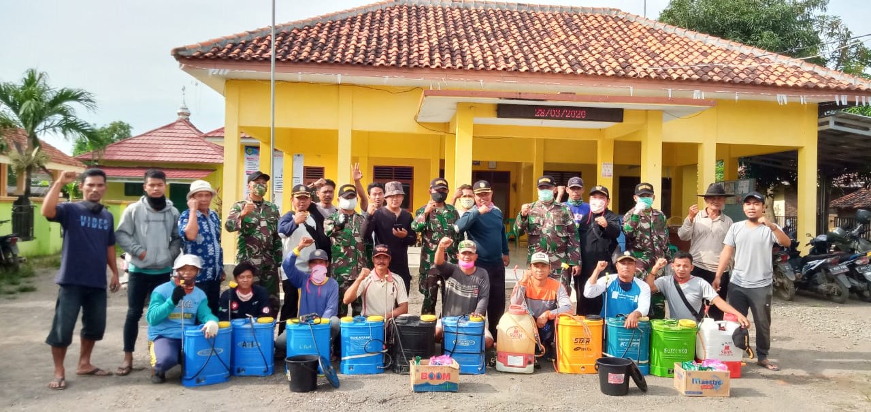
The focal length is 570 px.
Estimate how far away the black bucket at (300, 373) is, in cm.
475.4
